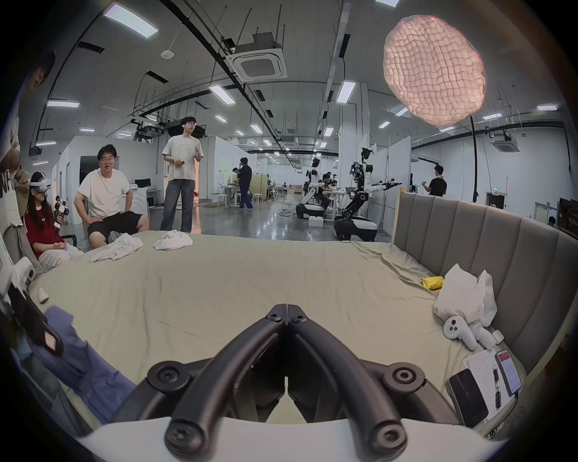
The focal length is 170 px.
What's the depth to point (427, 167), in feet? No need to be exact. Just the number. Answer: 18
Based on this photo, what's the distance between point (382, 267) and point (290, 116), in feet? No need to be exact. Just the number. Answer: 25
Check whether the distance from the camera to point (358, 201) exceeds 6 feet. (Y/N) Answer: Y.
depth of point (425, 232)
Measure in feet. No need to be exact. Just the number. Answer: 2
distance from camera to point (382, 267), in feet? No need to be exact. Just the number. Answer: 2
